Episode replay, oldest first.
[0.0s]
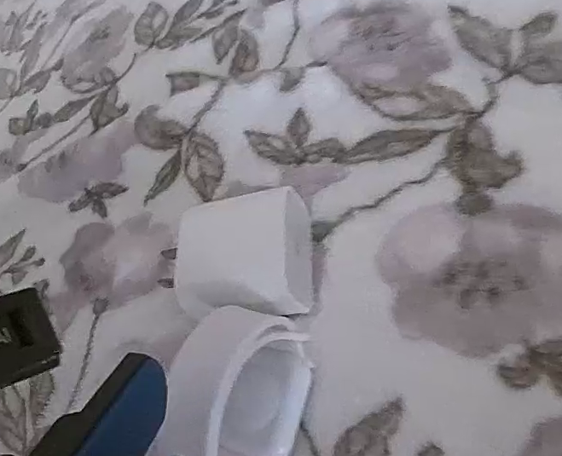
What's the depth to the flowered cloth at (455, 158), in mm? 189 millimetres
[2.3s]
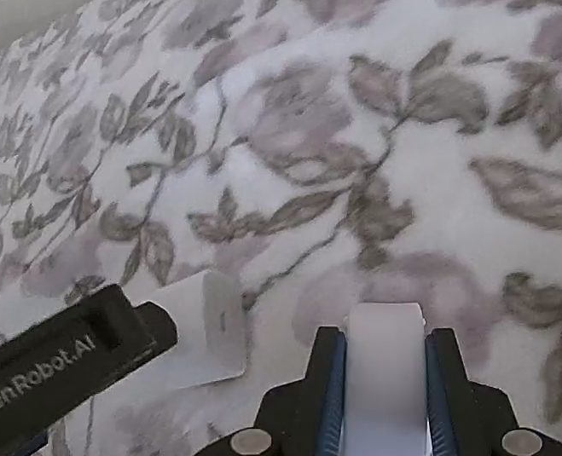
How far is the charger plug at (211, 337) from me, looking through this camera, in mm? 198 millimetres
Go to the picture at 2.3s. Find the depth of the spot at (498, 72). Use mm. 194 millimetres
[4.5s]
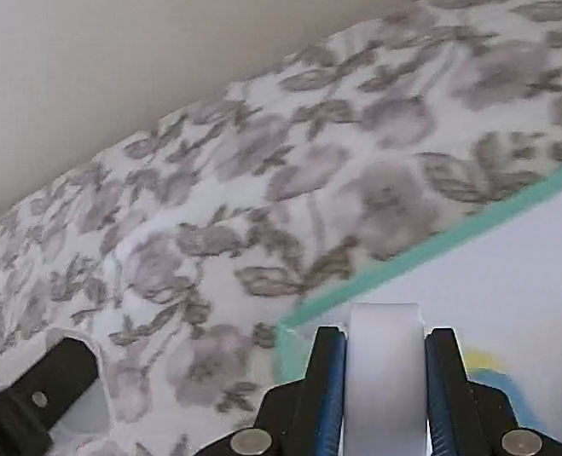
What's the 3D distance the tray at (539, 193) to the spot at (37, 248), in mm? 569 millimetres
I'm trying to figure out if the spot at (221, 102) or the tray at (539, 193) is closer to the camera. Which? the tray at (539, 193)
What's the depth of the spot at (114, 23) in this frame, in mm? 505 millimetres
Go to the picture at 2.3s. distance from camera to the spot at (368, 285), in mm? 195 millimetres
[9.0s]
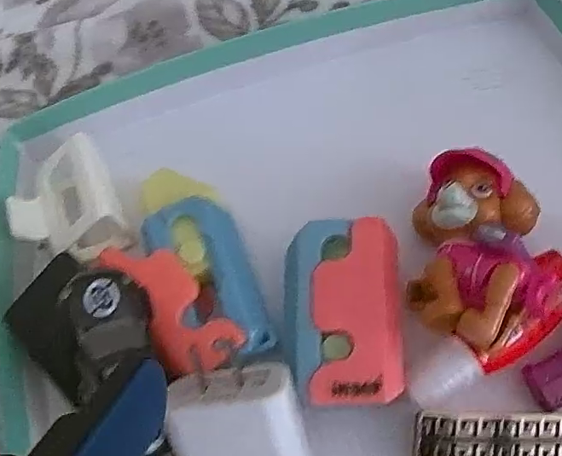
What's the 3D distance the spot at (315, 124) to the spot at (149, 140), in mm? 83 millimetres
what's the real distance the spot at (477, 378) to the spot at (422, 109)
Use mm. 128 millimetres
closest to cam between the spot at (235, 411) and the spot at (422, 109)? the spot at (235, 411)
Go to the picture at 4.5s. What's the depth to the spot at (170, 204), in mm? 469 millimetres
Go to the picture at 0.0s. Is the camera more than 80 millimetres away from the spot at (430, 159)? yes
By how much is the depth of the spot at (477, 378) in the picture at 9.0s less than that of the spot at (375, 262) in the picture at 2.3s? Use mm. 32 millimetres
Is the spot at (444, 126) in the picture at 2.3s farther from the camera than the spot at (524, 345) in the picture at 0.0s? yes
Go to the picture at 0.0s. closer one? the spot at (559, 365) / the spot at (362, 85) the spot at (559, 365)
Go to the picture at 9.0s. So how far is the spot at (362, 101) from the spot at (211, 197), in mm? 85 millimetres
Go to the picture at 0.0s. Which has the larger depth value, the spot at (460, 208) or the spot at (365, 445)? the spot at (460, 208)
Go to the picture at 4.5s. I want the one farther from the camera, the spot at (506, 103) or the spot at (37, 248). the spot at (37, 248)
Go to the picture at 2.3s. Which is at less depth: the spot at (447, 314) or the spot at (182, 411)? the spot at (447, 314)
